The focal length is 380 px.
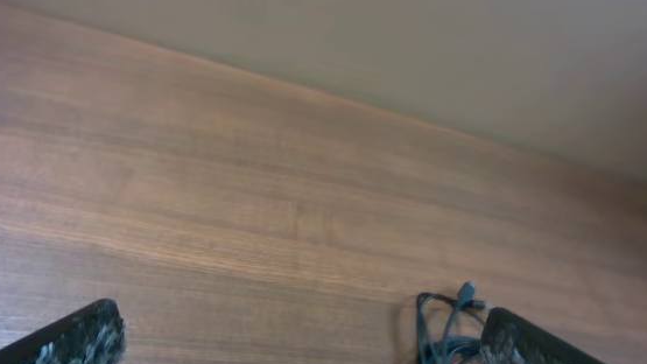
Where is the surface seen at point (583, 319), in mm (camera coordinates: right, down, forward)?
(279, 147, 412)

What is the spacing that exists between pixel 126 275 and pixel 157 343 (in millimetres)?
59

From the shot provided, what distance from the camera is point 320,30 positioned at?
0.568 metres

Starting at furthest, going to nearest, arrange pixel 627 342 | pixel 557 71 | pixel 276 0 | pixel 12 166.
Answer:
1. pixel 557 71
2. pixel 276 0
3. pixel 627 342
4. pixel 12 166

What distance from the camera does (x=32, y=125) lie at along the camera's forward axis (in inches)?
13.70

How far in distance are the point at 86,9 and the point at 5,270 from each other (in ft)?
1.407

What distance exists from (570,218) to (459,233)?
244 mm

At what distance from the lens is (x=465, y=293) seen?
0.358 meters

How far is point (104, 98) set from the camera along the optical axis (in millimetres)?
416

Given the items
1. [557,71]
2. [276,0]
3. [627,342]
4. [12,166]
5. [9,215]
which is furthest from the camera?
[557,71]

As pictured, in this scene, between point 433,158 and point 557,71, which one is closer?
point 433,158

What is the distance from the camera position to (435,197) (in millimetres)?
493

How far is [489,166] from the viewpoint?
0.617 metres

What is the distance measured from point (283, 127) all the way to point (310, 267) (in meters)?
0.223

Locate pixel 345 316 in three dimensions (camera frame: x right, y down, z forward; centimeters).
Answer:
(1.8, 11.1, 31.0)

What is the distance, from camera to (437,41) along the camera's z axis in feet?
1.941

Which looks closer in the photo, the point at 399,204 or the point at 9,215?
the point at 9,215

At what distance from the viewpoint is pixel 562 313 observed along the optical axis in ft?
1.338

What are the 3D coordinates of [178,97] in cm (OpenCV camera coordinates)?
(-18.1, -10.6, 46.7)

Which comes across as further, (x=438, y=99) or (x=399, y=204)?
(x=438, y=99)

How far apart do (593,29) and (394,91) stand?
0.311 m

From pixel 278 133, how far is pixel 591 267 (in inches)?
17.28

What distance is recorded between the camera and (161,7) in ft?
1.733
